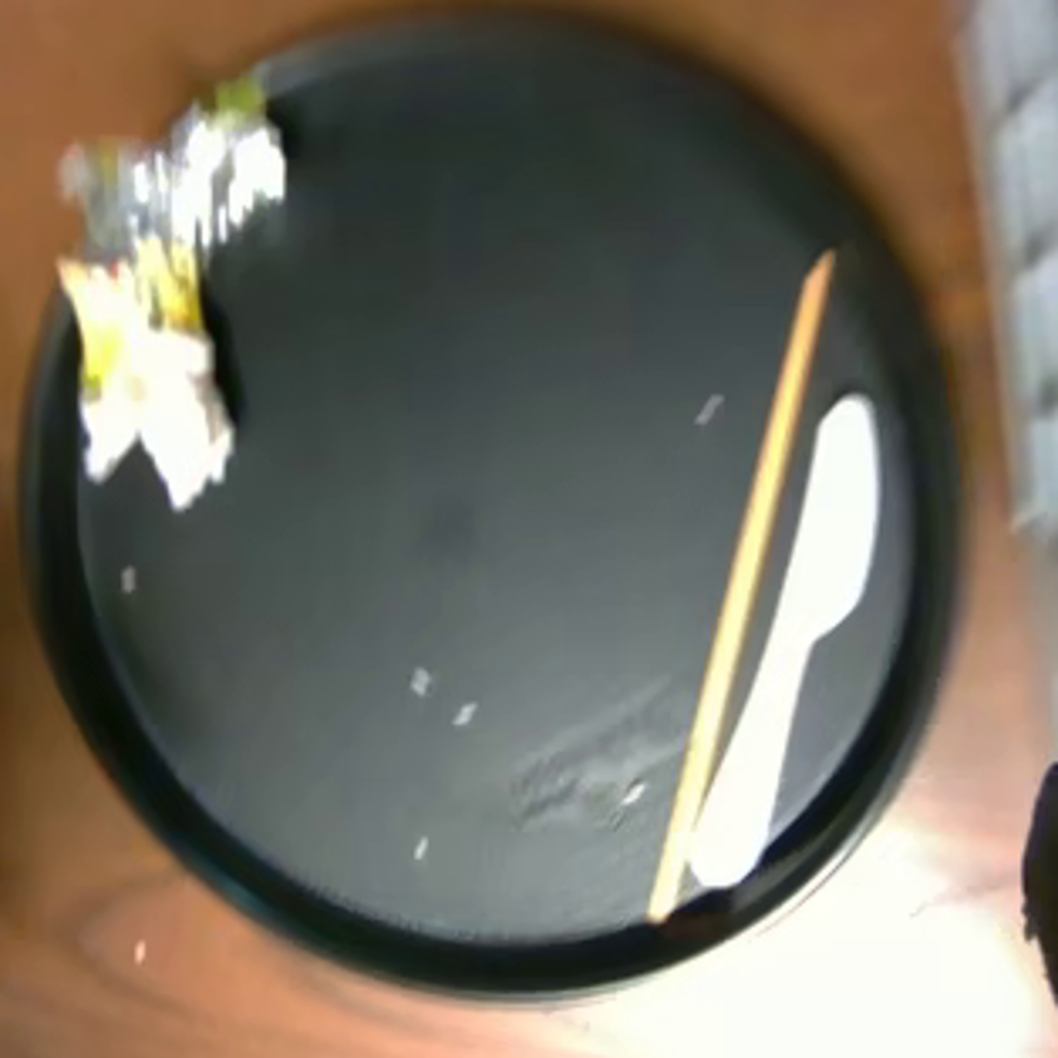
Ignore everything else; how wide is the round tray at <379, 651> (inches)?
12.5 inches
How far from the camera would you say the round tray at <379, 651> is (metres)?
0.427 metres
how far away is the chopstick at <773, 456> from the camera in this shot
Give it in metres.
0.370 metres
